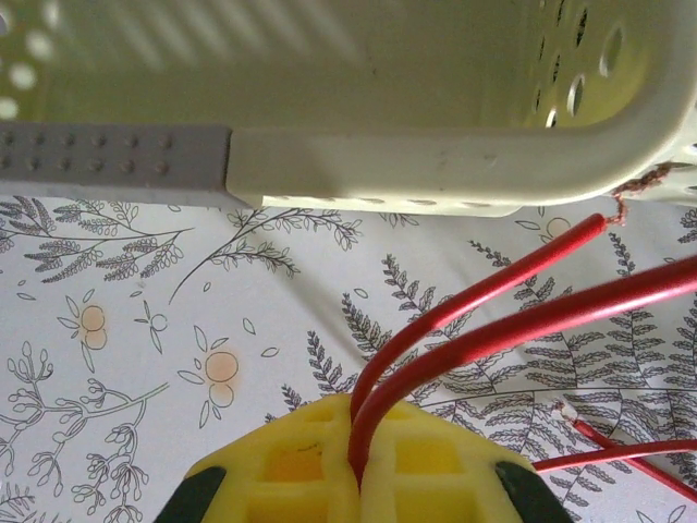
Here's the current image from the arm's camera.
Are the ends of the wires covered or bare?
At least two visible ends are stripped, with bare strands sticking out of the red covering.

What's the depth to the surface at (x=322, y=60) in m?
0.152

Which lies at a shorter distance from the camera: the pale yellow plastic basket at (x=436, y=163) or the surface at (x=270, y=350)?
pale yellow plastic basket at (x=436, y=163)

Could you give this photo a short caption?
A yellow gripper holds red wires beside a pale plastic basket on a botanical-print surface.

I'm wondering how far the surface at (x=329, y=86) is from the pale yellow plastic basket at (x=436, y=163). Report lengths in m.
0.106

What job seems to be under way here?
Handling red electrical wires

